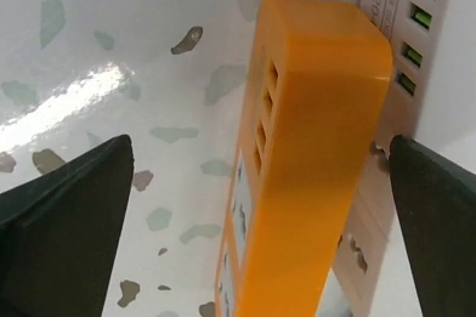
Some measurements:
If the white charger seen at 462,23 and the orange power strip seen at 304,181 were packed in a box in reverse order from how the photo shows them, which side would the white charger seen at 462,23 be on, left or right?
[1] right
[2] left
2
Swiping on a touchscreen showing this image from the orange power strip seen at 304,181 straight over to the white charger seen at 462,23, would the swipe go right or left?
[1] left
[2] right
2
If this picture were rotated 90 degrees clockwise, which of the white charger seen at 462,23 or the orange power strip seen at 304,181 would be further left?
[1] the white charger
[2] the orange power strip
2
